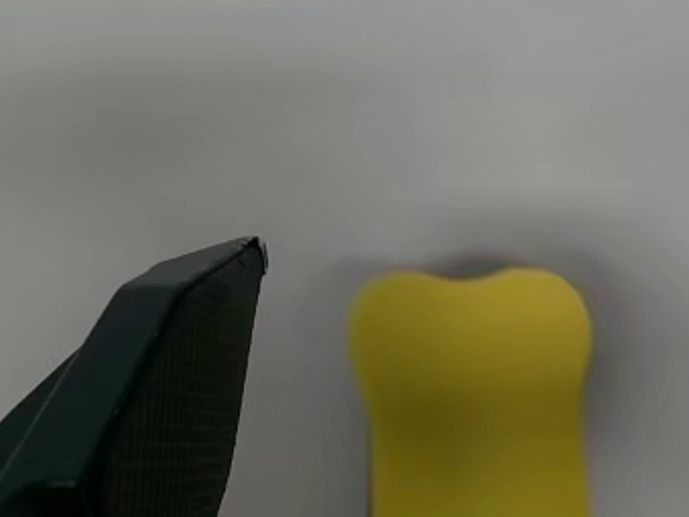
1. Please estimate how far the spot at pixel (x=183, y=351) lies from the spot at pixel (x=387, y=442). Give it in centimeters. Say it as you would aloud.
five centimetres
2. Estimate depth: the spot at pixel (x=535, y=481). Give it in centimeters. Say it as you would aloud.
twelve centimetres
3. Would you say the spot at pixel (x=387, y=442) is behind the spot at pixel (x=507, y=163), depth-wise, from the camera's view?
nope
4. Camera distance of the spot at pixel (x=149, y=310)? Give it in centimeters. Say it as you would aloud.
eight centimetres
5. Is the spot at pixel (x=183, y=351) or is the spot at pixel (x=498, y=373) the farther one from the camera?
the spot at pixel (x=498, y=373)
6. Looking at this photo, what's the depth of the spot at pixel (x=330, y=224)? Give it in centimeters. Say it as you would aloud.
fourteen centimetres
